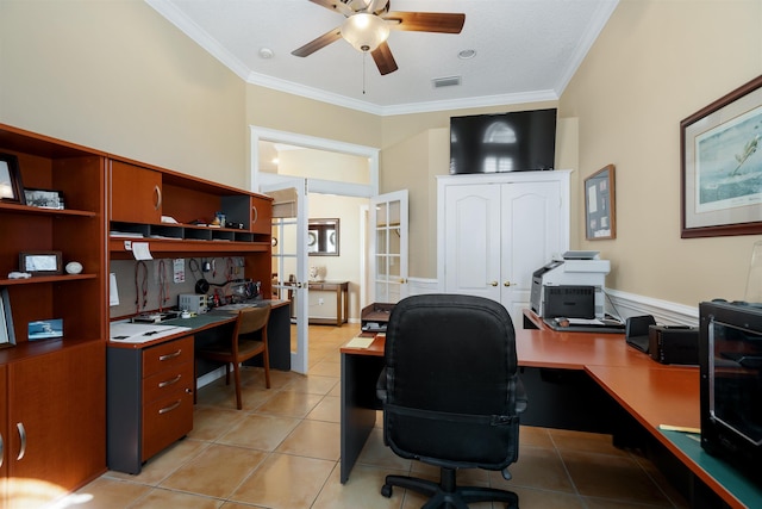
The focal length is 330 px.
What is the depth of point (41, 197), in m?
1.867
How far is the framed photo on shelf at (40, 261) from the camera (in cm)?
185.2
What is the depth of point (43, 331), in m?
1.950
